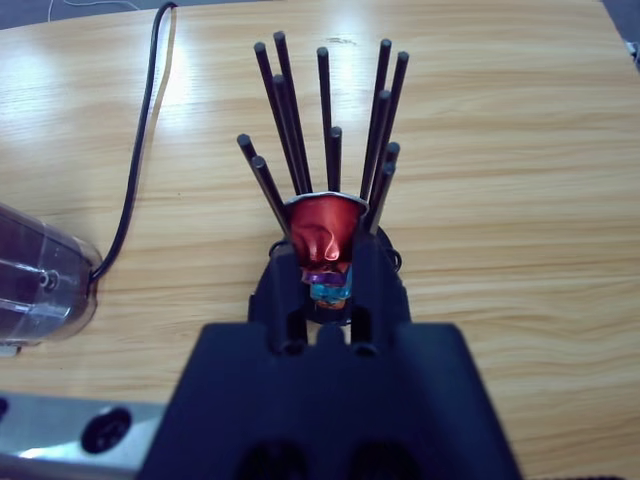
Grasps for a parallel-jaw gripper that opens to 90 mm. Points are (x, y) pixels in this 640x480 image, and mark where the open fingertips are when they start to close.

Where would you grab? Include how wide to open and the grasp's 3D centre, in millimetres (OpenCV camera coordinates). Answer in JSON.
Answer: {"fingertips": [[248, 111], [298, 101]], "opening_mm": 27, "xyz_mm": [-29, -78, 158]}

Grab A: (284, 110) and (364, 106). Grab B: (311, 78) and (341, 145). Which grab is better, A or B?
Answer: B

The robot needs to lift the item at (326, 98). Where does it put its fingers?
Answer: [[301, 113], [348, 108]]

